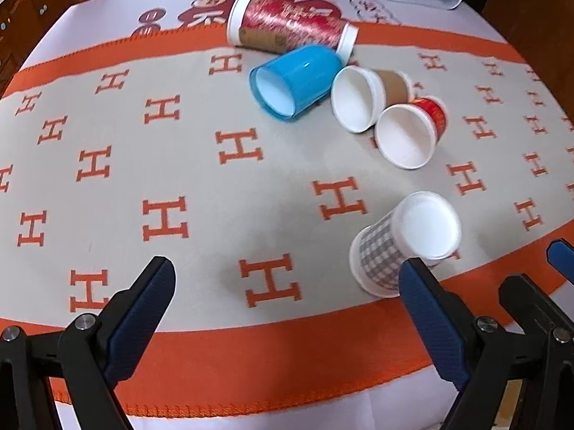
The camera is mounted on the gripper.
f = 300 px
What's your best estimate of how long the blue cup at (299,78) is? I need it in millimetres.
115 millimeters
